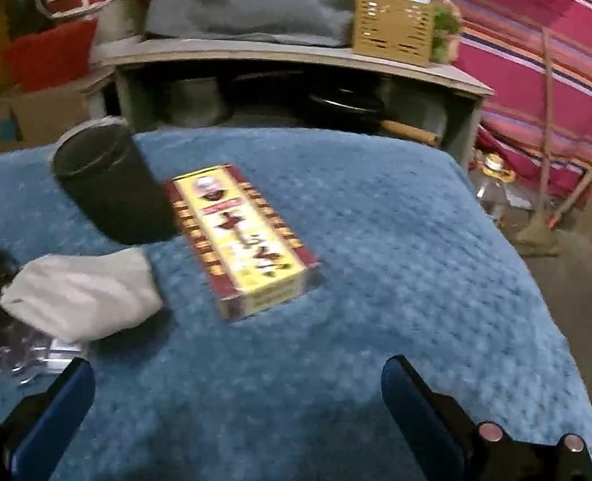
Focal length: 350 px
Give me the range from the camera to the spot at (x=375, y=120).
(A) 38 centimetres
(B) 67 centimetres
B
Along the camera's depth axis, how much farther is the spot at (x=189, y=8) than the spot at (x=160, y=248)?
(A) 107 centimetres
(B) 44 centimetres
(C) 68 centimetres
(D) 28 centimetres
B
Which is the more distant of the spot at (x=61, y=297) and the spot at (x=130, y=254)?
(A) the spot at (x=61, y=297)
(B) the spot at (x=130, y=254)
B
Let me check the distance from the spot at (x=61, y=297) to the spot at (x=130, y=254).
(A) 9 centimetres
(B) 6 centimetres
B
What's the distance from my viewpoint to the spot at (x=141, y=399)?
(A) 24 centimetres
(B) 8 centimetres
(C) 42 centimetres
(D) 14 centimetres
D
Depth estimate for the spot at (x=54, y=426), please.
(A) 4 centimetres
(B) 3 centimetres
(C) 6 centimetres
C
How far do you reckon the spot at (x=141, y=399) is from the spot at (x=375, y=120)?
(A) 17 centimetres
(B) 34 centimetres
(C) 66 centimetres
C
